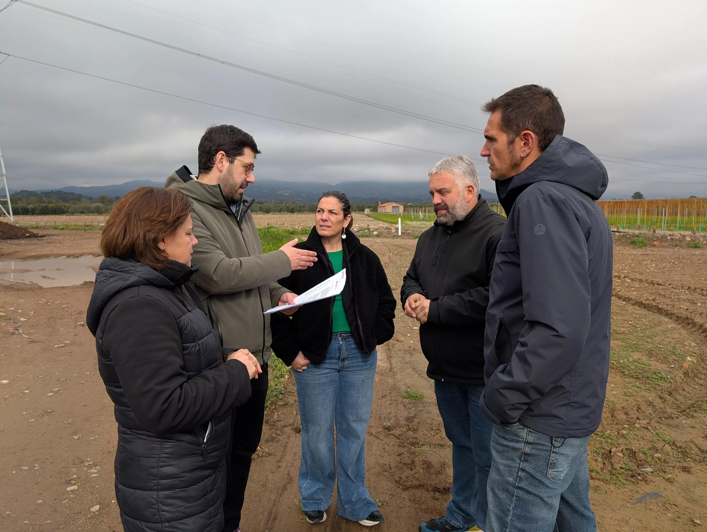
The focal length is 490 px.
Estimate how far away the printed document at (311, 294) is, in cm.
183.0
